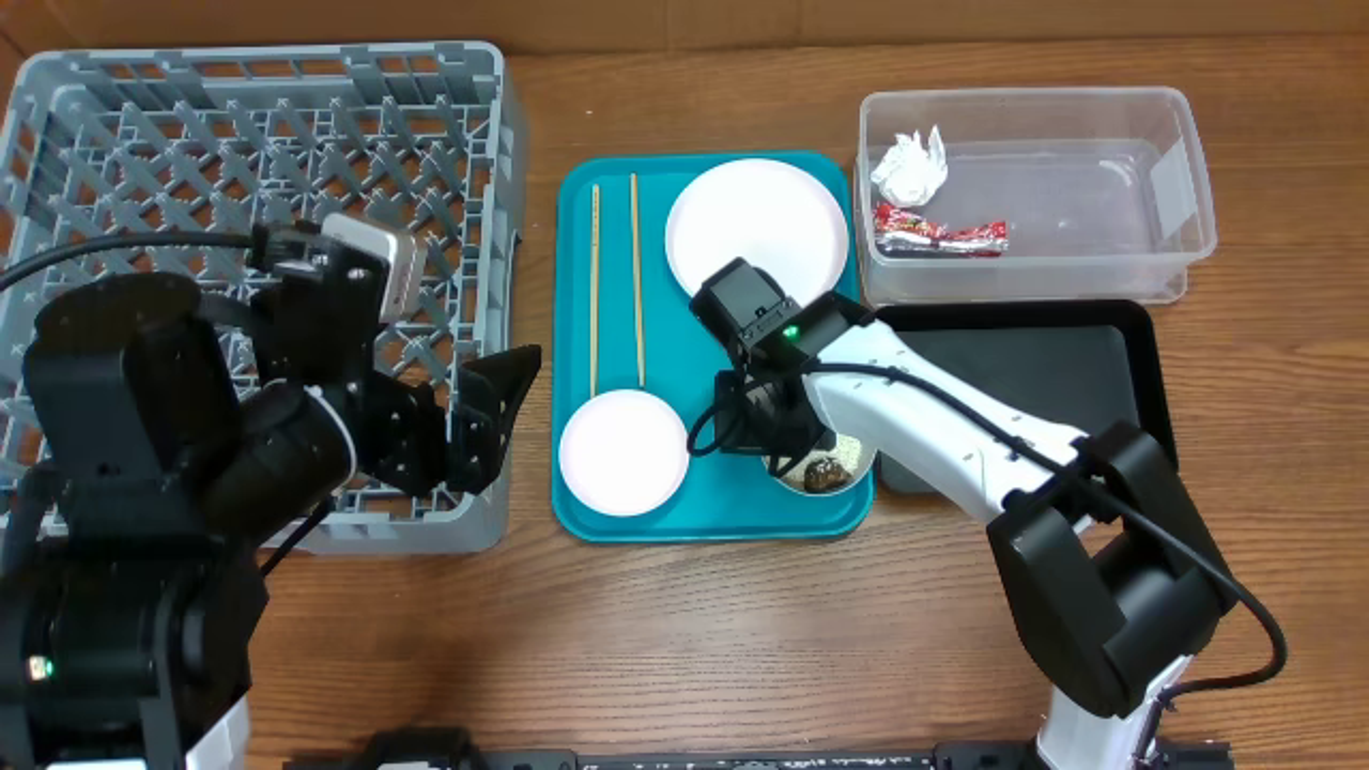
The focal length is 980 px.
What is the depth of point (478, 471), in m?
0.481
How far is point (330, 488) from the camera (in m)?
0.450
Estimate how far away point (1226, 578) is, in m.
0.482
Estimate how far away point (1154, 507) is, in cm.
46.9
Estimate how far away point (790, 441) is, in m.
0.799
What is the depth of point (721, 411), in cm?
80.4
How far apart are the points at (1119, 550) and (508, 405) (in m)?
0.325
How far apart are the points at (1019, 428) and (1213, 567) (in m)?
0.113
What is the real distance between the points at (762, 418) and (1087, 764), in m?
0.323
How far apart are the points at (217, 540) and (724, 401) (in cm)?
48.5
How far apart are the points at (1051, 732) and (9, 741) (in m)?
0.578
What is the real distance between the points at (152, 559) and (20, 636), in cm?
4.5
